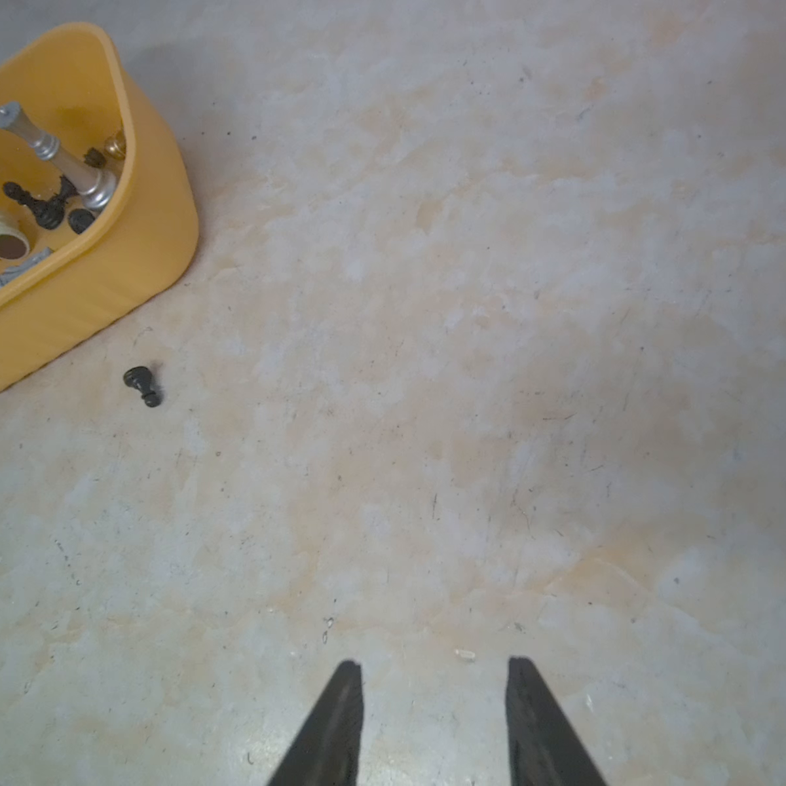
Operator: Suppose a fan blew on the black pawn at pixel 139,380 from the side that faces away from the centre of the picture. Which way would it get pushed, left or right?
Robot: Right.
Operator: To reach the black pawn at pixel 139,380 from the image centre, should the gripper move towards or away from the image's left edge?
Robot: Towards.
